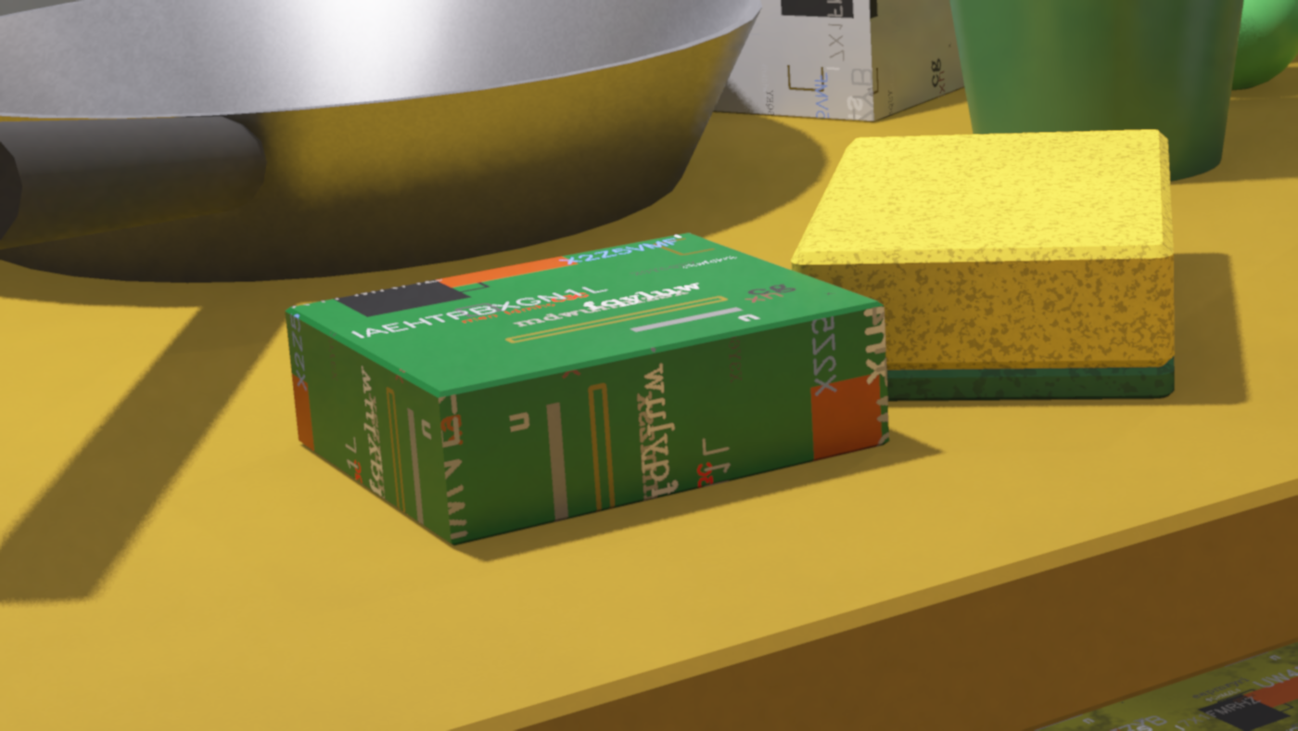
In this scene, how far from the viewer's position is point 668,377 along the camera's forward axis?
1.507 feet

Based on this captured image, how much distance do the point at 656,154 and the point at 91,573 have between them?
0.259 meters

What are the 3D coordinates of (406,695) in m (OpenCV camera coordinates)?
(-0.035, 0.048, 0.387)

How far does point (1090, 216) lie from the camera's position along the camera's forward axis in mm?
519

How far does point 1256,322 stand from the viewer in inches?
21.55

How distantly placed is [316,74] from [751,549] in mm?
417

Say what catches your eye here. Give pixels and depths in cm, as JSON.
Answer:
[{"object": "box", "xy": [586, 382], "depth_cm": 45.2}]

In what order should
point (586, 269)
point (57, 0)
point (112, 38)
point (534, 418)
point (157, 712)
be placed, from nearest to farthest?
1. point (157, 712)
2. point (534, 418)
3. point (586, 269)
4. point (112, 38)
5. point (57, 0)

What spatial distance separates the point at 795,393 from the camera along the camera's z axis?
0.472 meters

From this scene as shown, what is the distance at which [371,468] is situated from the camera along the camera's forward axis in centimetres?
47.5

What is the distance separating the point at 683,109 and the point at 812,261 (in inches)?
6.75

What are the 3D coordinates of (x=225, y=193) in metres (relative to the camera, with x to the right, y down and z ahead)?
(-0.092, -0.037, 0.576)

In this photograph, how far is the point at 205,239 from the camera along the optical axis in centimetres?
62.8

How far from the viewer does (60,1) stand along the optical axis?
9.934ft

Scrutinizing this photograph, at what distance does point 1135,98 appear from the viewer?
0.664 m

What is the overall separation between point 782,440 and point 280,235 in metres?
0.193

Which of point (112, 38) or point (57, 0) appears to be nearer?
point (112, 38)

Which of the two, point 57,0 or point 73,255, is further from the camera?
point 57,0
